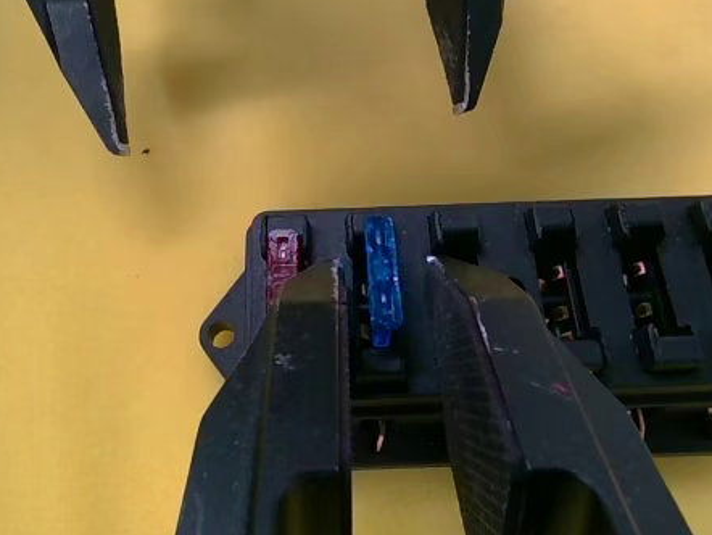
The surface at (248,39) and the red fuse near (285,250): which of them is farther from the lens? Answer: surface at (248,39)
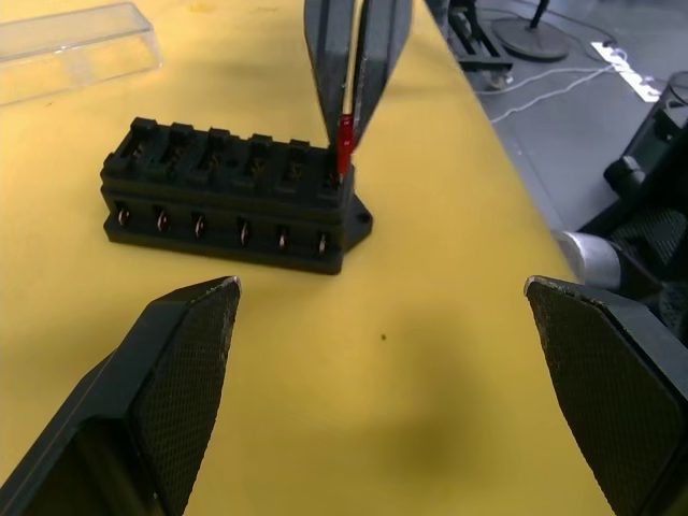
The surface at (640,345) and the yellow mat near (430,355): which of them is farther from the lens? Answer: yellow mat near (430,355)
